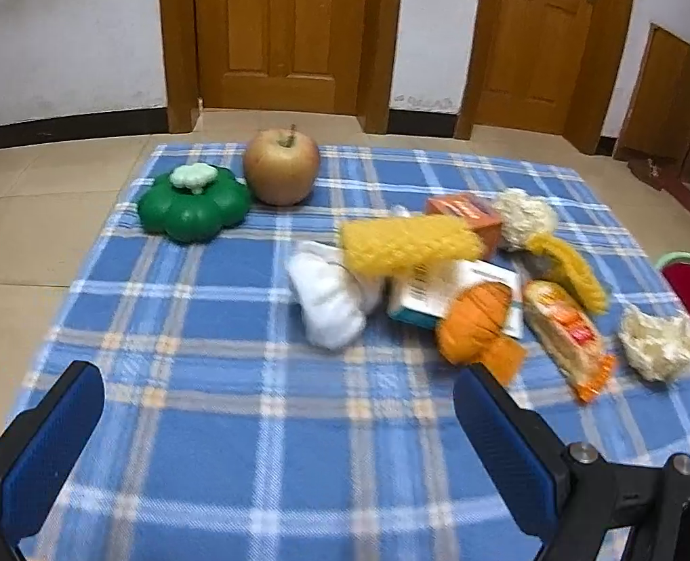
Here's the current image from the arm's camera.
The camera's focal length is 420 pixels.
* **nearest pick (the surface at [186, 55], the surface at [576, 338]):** The surface at [576, 338]
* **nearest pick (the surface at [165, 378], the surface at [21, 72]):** The surface at [165, 378]
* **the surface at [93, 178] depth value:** 134 cm
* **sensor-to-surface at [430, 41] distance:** 154 cm
